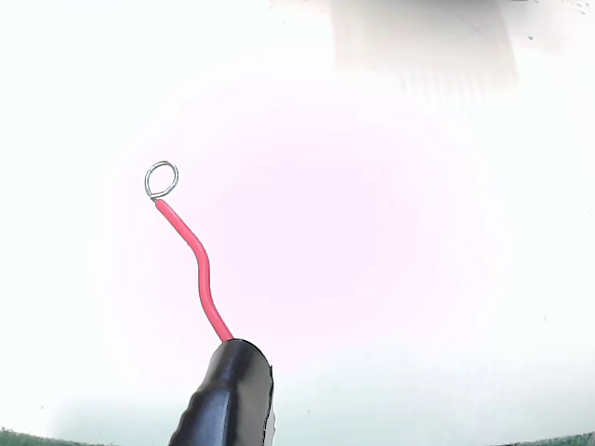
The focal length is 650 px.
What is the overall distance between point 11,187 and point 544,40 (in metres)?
0.275

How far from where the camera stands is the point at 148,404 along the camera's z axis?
229 millimetres

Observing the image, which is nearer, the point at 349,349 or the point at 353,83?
the point at 349,349

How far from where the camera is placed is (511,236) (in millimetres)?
253

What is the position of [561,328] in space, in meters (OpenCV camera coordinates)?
(0.098, 0.041, 0.236)

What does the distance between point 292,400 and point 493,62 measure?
0.183 metres

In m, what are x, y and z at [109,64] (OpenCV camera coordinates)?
(-0.104, -0.082, 0.301)

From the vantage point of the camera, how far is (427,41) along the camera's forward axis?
29.8 centimetres

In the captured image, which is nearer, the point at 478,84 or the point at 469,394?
the point at 469,394

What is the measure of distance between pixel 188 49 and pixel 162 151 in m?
0.061

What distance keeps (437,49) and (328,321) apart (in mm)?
144

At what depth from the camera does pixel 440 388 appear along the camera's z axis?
0.229m

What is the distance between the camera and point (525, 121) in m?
0.277

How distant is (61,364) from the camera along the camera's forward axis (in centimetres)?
23.6

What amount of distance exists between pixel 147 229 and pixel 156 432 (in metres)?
0.086

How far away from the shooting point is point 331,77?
0.290 m

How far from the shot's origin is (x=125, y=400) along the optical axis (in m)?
0.230

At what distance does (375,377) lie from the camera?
0.231 meters

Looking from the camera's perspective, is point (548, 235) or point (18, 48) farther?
point (18, 48)

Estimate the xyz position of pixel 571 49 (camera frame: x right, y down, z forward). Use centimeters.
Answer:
(13.3, -9.1, 29.6)

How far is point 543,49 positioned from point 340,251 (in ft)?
0.498
